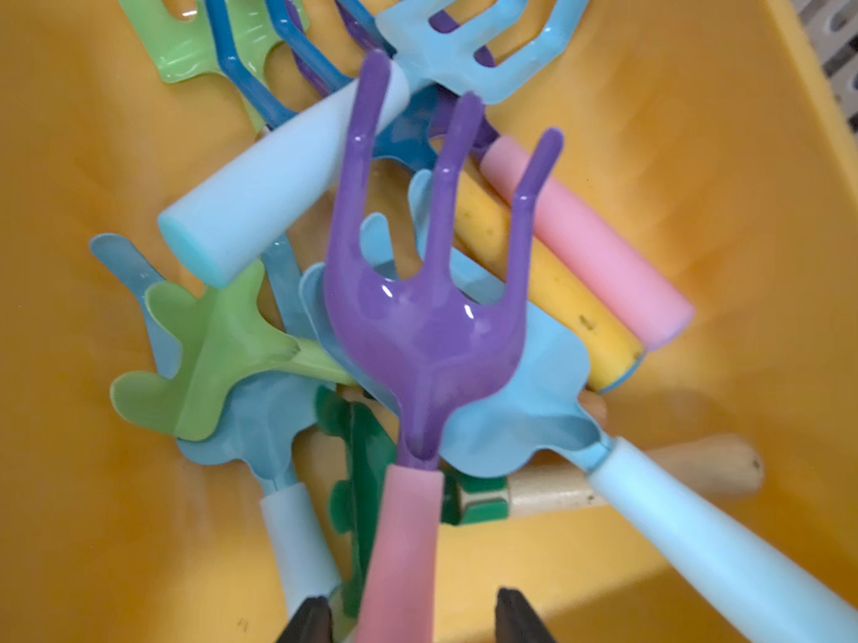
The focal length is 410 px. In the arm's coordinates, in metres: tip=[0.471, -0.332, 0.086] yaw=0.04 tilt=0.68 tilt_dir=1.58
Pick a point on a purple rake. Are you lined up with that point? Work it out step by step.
Purple rake: pixel (426, 331)
Spot straight below the gripper: (412, 609)
Error right in the picture ≈ 0.005 m
Error up in the picture ≈ 0.064 m
Picture right, in the arm's axes = (cos(yaw), sin(yaw)) = (cos(0.04), sin(0.04)) = (0.999, 0.040)
Picture up, in the arm's axes = (-sin(yaw), cos(yaw)) = (-0.040, 0.999)
Move = error right × picture right + error up × picture up = 0.005 × (0.999, 0.040) + 0.064 × (-0.040, 0.999) = (0.002, 0.064) m
Target = tip + move = (0.471, -0.332) + (0.002, 0.064) = (0.473, -0.268) m
Length of the move = √(0.002² + 0.064²) = 0.064 m
Lined up (within 0.02 m)? 0.064 ≥ 0.02, so no
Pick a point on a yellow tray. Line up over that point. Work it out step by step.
Yellow tray: pixel (727, 191)
Spot straight below the gripper: (412, 609)
Error right in the picture ≈ 0.101 m
Error up in the picture ≈ 0.110 m
Picture right, in the arm's axes = (cos(yaw), sin(yaw)) = (cos(0.04), sin(0.04)) = (0.999, 0.040)
Picture up, in the arm's axes = (-sin(yaw), cos(yaw)) = (-0.040, 0.999)
Move = error right × picture right + error up × picture up = 0.101 × (0.999, 0.040) + 0.110 × (-0.040, 0.999) = (0.096, 0.114) m
Target = tip + move = (0.471, -0.332) + (0.096, 0.114) = (0.567, -0.218) m
Length of the move = √(0.096² + 0.114²) = 0.149 m
Already lined up (within 0.02 m)? 0.149 ≥ 0.02, so no
